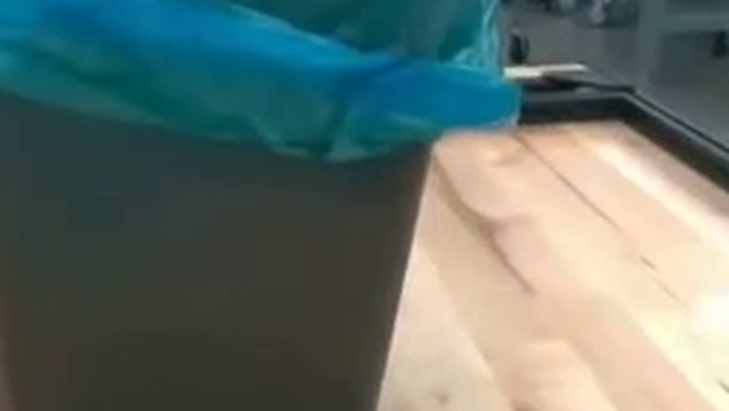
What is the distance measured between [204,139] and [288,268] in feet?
0.19

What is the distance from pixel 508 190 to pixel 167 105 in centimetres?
44.7

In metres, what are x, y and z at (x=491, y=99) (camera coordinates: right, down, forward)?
(0.038, -0.032, 0.294)

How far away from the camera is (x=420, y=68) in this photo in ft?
0.88

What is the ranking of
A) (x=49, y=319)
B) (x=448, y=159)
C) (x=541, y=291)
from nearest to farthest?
1. (x=49, y=319)
2. (x=541, y=291)
3. (x=448, y=159)

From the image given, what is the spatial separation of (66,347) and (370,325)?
109mm

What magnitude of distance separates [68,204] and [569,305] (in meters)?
0.32

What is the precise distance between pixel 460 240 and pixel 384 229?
0.27 metres

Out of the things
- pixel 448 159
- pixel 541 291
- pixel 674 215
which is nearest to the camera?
pixel 541 291

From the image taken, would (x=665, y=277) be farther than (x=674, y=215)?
No

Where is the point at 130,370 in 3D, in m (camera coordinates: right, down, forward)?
(-0.076, 0.054, 0.288)

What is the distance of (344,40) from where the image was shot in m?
0.26

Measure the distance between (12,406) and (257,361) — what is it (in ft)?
0.29

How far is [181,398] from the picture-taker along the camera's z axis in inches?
11.81

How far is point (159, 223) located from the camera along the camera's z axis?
0.864ft

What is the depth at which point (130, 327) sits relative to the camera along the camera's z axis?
0.919 feet

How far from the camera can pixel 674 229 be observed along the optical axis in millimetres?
596

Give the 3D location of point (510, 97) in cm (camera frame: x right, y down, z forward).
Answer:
(4.5, -3.3, 30.0)

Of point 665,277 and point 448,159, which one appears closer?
point 665,277

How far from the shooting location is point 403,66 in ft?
0.86

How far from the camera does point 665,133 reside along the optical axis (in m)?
0.75

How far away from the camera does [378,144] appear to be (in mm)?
276

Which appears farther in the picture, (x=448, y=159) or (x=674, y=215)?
(x=448, y=159)
